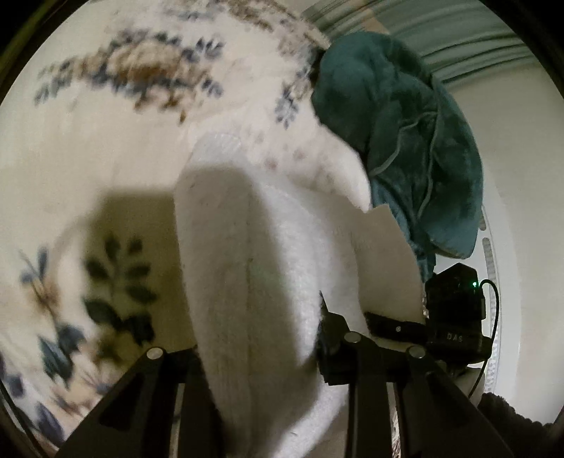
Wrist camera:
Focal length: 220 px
> Not the pixel distance, the real one: how far is point (329, 369) from point (304, 123)?
A) 200.7cm
B) 35.2cm
C) 112.3cm
D) 62.9cm
B) 35.2cm
> What depth would a depth sensor at the camera report for point (410, 185)?
A) 10.4cm
B) 50.5cm
C) 17.6cm
D) 29.8cm
B) 50.5cm
> So how far away from us is point (352, 153) in this picture?
A) 89.6cm
B) 416.8cm
C) 41.5cm
D) 193.2cm
C) 41.5cm
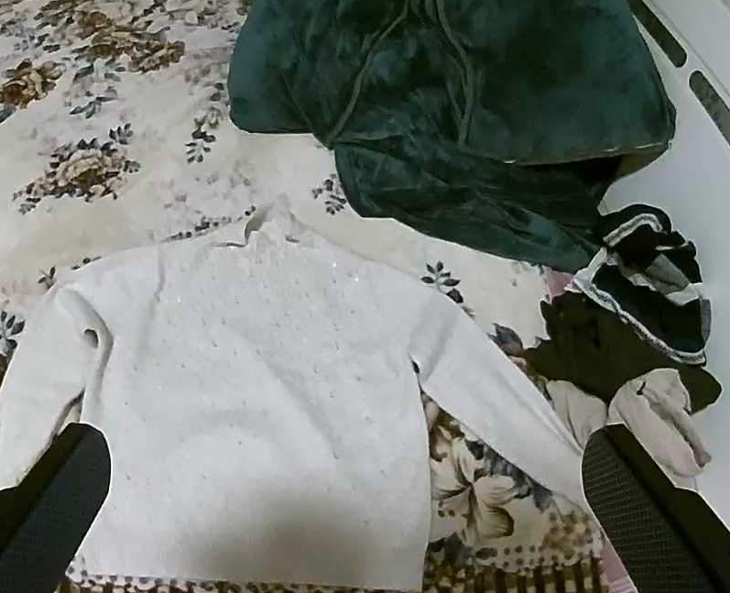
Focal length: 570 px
> Not the pixel distance, the real one: how far is point (55, 135) from point (33, 346)?
A) 37.5cm
B) 81.0cm
A) 37.5cm
> What depth would a depth sensor at the camera report for point (428, 527)?
A) 107.4cm
B) 50.7cm
C) 482.4cm
D) 227.6cm
B) 50.7cm
> So how far away from us is point (262, 210) in this picture?
A) 70.8cm
B) 276.7cm
C) 139.9cm
A) 70.8cm
